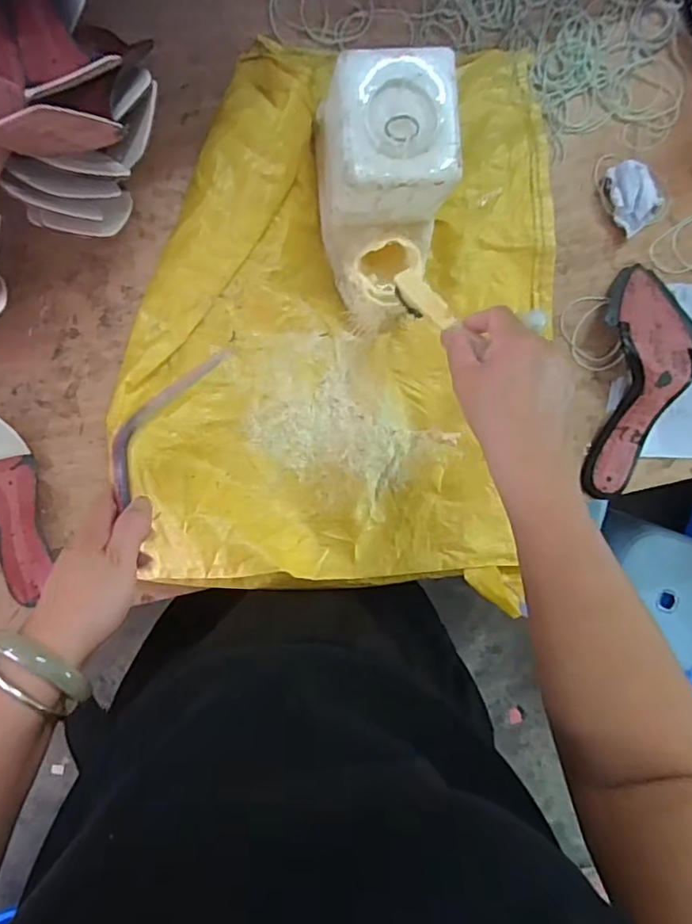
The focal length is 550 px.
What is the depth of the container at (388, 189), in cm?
52.0
